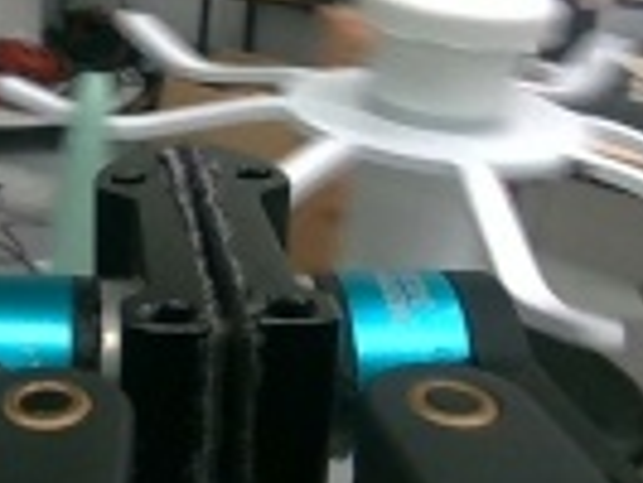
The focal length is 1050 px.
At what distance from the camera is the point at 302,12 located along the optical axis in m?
3.417

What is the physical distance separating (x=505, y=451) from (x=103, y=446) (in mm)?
25

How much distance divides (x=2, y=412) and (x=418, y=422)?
0.088 feet

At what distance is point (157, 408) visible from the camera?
81 mm

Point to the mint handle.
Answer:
[89,166]

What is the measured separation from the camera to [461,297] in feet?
0.303

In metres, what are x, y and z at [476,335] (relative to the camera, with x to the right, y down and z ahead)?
(0.012, 0.007, 0.089)

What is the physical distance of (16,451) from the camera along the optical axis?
0.063 metres

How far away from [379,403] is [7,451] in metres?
0.025

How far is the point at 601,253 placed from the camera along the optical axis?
2.032m

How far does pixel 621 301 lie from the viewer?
256.8 cm

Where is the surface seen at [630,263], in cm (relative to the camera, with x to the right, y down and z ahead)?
(52.1, 3.5, 201.3)

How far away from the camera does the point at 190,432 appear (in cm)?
8.2

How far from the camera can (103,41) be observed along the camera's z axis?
11.077ft
